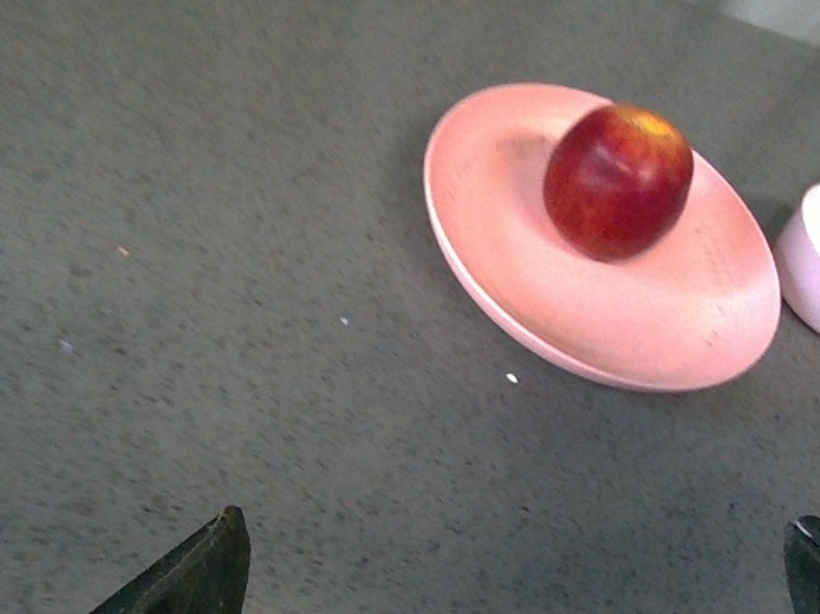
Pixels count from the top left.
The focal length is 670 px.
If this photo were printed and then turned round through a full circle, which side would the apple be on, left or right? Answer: right
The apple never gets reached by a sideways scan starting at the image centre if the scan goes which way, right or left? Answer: left
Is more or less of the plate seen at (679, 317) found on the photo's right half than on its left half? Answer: more
